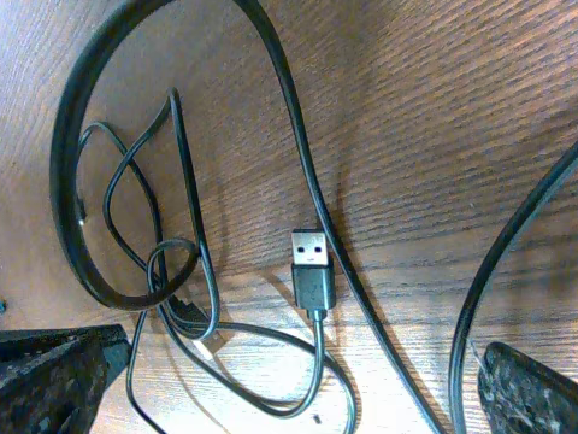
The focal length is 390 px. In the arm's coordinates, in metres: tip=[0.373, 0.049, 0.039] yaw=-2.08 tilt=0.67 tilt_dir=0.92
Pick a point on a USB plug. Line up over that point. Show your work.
USB plug: at (312, 271)
Going straight down, the gripper lands at: (386, 281)
Gap right in the image ≈ -0.025 m
Gap up in the image ≈ -0.002 m
Image right, in the arm's axes = (cos(yaw), sin(yaw)) = (cos(-2.08), sin(-2.08)) = (-0.487, -0.873)
Image up, in the arm's axes = (-sin(yaw), cos(yaw)) = (0.873, -0.487)
Move = gap right × image right + gap up × image up = -0.025 × (-0.487, -0.873) + (-0.002) × (0.873, -0.487) = (0.010, 0.023) m
New position = tip + move = (0.373, 0.049) + (0.010, 0.023) = (0.383, 0.072) m
Length of the move = √(0.010² + 0.023²) = 0.025 m
Lined up before moving (within 0.02 m)? 0.025 ≥ 0.02, so no
